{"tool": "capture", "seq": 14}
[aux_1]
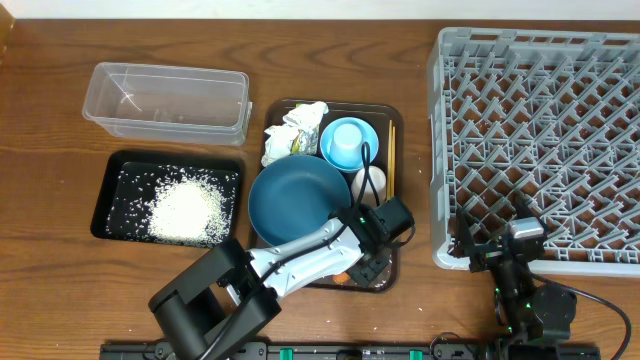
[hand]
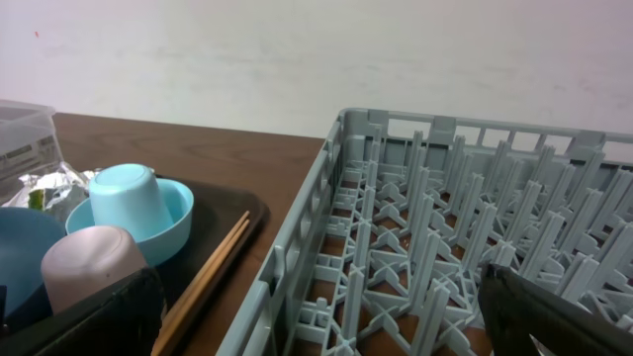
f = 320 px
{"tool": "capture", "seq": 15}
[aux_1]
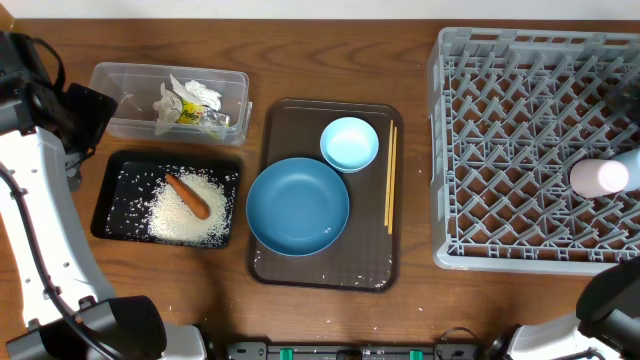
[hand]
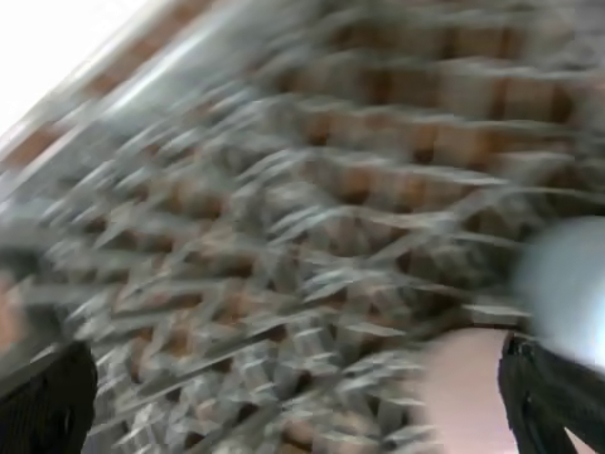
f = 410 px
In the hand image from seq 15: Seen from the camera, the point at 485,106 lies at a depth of 10.9 inches.
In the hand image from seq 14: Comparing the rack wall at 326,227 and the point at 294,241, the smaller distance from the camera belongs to the point at 294,241.
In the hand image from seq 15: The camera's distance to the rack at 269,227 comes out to 12.5 inches.
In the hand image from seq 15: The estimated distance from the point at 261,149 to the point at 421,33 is 5.7 inches.
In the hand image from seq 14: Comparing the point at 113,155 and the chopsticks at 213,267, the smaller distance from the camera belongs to the chopsticks at 213,267.
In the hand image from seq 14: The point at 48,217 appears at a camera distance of 12.1 inches.
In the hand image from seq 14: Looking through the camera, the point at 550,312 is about 2.7 inches away.
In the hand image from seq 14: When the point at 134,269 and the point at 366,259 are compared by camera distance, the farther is the point at 366,259.
